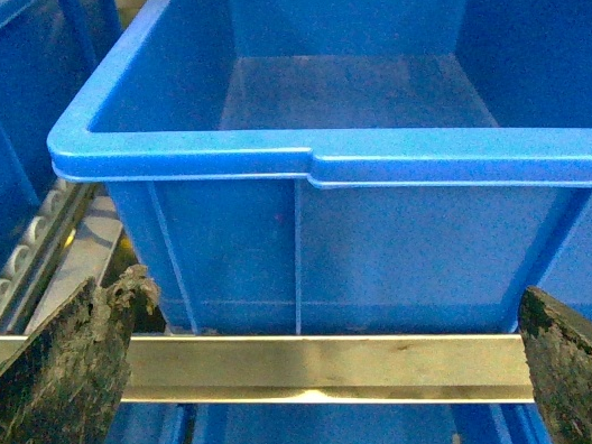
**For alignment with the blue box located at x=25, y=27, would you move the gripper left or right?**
Left.

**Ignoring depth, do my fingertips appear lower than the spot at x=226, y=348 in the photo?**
No.

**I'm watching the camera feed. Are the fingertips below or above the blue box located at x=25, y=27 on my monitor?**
The fingertips appear below the blue box located at x=25, y=27 in the 2D image.

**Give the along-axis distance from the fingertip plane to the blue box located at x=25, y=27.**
0.343 metres from the fingertips.

